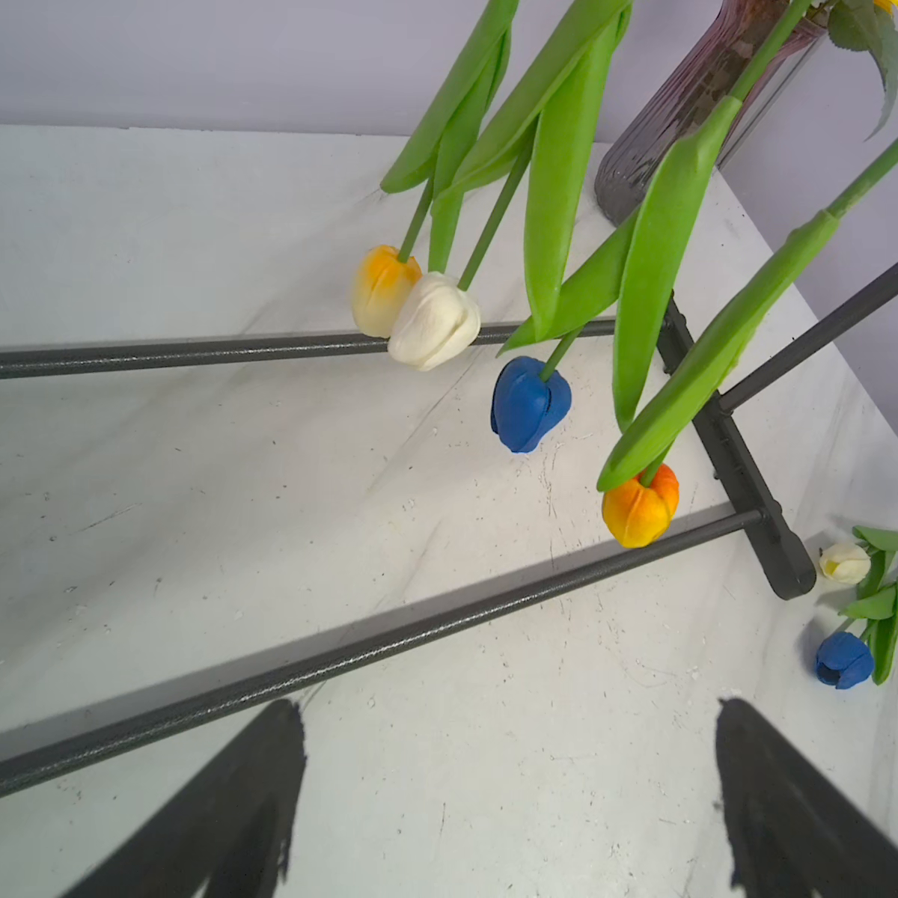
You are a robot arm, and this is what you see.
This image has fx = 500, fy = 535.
Input: Is the green stem at <524, 157> positioned less than 9 centimetres from the arm's fingertips?
Output: no
